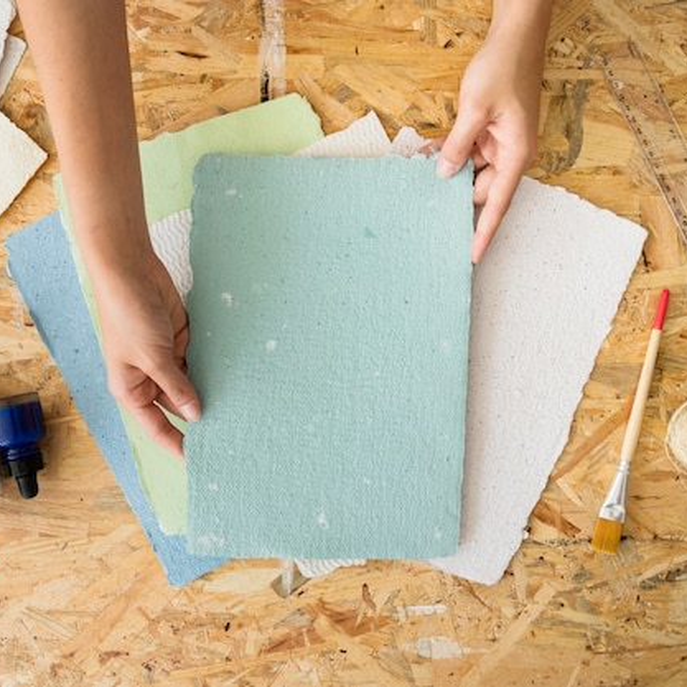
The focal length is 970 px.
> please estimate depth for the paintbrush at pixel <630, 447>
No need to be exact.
Roughly 0.67m.
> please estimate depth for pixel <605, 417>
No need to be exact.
Roughly 0.68m.
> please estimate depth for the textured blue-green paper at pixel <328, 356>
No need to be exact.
Roughly 0.66m.
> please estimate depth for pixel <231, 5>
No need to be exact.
Roughly 0.70m.
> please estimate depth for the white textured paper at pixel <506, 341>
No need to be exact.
Roughly 0.68m.
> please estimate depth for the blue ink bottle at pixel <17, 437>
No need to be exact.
Roughly 0.66m.
